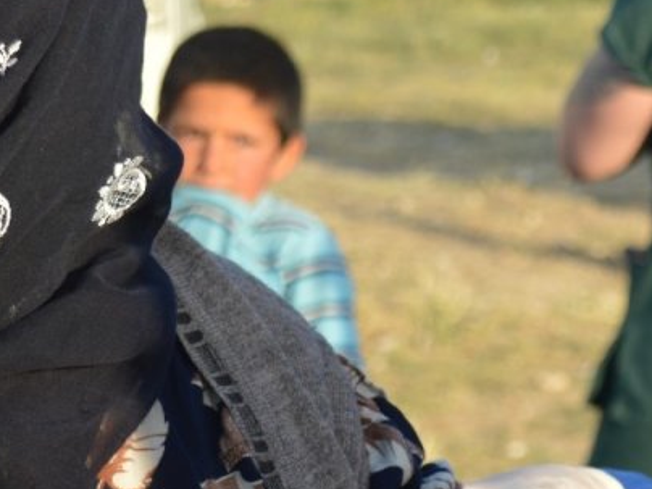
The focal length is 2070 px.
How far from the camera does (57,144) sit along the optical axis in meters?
1.68

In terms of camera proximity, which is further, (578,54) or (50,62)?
(578,54)

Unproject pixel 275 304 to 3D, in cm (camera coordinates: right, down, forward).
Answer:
(-5, 6, 195)

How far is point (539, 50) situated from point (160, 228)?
1666 centimetres

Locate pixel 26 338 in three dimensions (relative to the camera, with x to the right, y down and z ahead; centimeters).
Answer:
(-23, 7, 165)

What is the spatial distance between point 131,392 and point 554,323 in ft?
24.6

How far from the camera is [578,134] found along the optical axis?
15.0ft

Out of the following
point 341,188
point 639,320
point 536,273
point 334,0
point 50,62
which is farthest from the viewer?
point 334,0

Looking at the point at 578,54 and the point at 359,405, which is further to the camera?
the point at 578,54

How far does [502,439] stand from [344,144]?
708cm

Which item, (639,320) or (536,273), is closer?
(639,320)

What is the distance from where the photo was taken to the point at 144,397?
68.1 inches

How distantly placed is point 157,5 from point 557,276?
3557 mm

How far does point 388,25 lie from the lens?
2083cm

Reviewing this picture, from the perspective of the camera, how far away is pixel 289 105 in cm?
454

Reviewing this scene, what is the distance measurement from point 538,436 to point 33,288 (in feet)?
19.2

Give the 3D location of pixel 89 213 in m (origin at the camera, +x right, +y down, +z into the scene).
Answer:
(-0.19, -0.02, 1.71)

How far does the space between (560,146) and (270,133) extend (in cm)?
69

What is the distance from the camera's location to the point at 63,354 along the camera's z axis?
5.48 feet

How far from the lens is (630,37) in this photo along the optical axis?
4457 mm

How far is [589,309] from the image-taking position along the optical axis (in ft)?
30.7

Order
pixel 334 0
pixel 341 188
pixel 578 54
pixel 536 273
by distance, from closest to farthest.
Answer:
pixel 536 273 → pixel 341 188 → pixel 578 54 → pixel 334 0

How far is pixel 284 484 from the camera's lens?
1792mm
